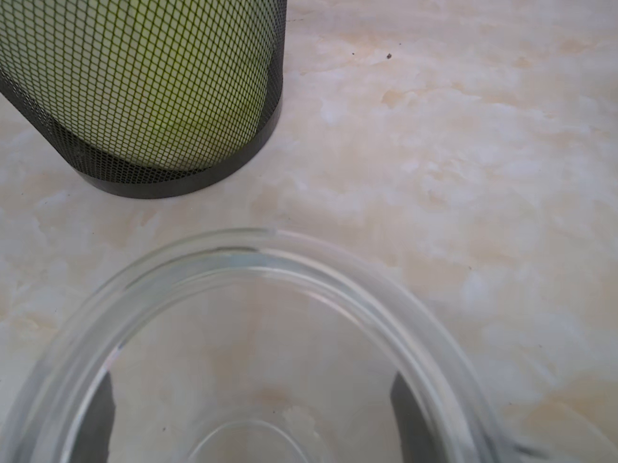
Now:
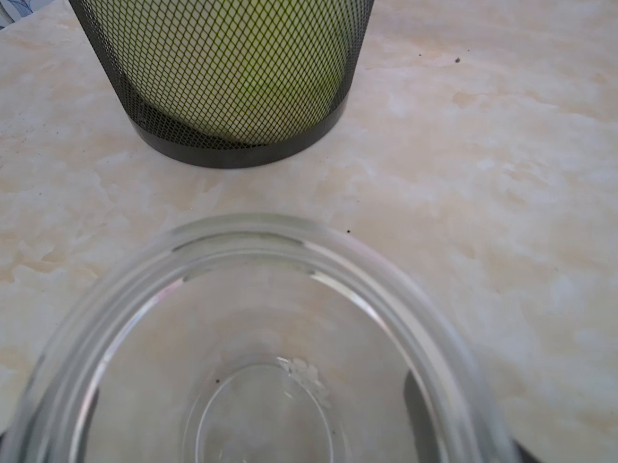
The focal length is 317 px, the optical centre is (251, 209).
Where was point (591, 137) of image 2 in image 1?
[510, 126]
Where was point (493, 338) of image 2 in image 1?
[409, 344]
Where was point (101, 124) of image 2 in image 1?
[39, 162]
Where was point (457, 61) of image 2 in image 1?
[388, 56]
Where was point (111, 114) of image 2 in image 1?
[48, 151]
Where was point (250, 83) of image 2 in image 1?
[163, 122]
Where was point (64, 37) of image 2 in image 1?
hidden
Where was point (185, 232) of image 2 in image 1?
[123, 270]
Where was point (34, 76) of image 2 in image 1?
out of view
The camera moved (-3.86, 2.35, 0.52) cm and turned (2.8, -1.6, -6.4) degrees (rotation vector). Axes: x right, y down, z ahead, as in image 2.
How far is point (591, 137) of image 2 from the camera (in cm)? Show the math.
Match in image 1: (510, 126)
Lens distortion: small, but non-square pixels can throw off triangulation
Estimated depth: about 22.0 cm
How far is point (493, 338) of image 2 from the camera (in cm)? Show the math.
Match in image 1: (409, 344)
Lens distortion: small, but non-square pixels can throw off triangulation
Estimated depth: about 15.2 cm
